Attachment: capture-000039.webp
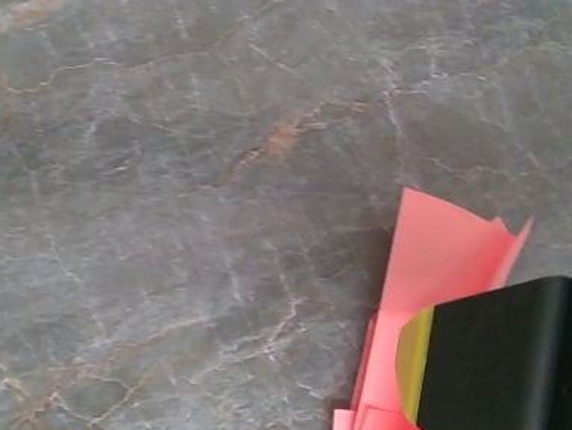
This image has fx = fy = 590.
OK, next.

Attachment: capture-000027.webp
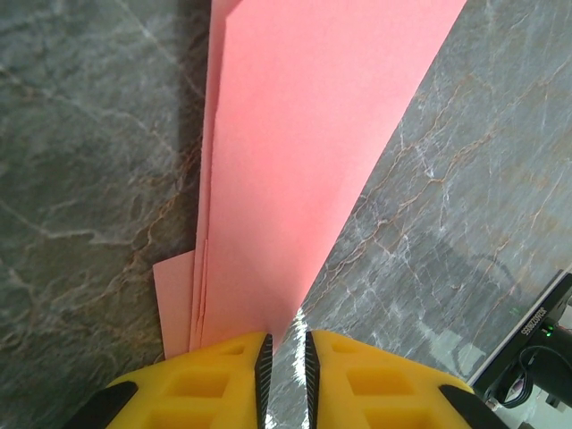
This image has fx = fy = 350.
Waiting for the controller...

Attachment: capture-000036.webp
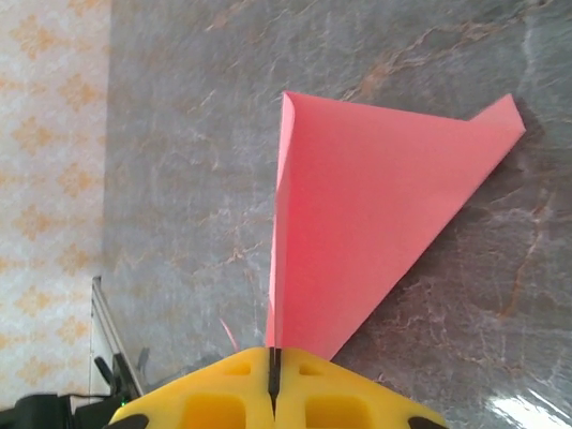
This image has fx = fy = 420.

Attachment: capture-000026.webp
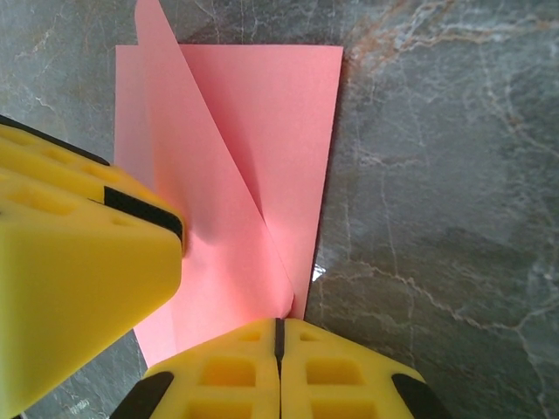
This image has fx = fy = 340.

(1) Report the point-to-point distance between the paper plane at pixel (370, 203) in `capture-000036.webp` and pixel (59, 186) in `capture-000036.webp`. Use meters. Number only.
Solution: 0.664
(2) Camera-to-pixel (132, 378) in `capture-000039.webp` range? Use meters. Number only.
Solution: 0.216
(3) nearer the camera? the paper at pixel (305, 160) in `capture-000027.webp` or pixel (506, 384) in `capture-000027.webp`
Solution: paper at pixel (305, 160) in `capture-000027.webp`
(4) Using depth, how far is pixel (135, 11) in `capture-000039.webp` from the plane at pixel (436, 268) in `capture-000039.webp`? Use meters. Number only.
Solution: 0.176
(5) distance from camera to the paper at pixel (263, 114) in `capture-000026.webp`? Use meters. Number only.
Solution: 0.087
